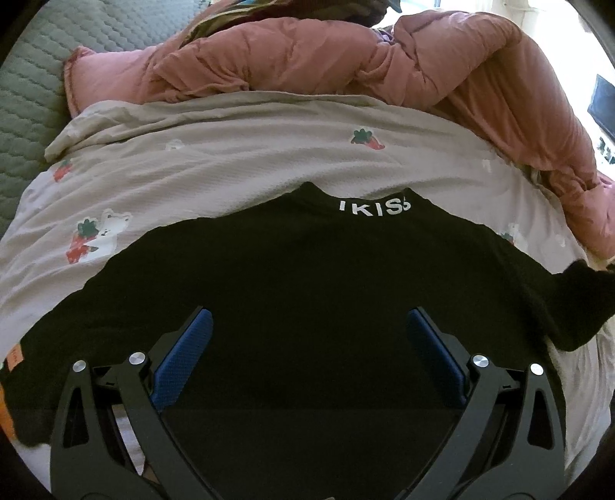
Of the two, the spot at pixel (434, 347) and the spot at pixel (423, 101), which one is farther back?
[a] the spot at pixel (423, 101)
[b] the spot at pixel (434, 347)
a

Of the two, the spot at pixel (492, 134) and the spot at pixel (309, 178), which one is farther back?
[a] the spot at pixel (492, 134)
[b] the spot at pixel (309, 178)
a

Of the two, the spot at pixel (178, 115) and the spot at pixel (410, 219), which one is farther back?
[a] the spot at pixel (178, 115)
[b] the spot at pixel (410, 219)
a

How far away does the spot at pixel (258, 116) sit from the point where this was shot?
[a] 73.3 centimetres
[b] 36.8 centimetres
b

